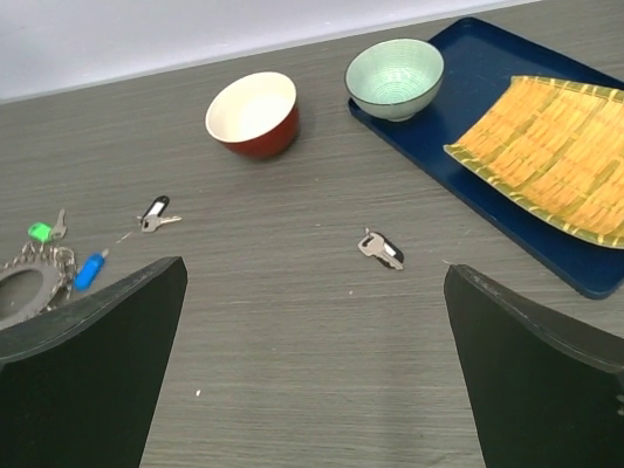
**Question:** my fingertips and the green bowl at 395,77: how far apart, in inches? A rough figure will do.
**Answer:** It measures 18 in.

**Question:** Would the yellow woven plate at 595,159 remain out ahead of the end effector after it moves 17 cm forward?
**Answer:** Yep

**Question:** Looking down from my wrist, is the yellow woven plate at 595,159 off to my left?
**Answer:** Nope

